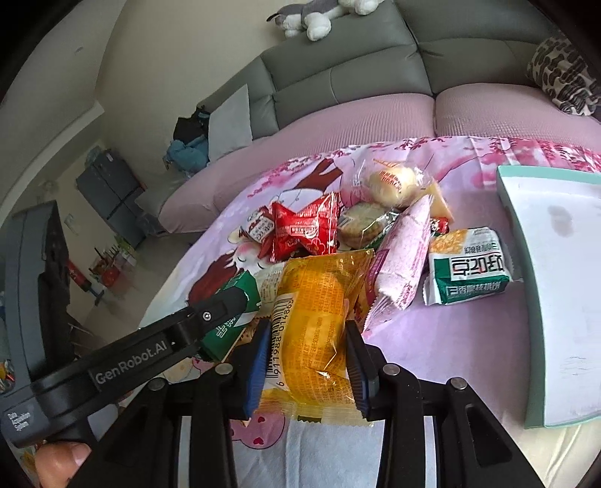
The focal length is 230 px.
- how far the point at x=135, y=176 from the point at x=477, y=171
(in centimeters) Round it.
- 426 cm
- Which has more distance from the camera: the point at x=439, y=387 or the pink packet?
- The pink packet
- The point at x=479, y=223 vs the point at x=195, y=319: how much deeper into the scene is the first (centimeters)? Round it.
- 6 cm
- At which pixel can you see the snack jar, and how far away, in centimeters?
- Not in frame
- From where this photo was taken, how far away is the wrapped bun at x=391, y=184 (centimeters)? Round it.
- 20 cm
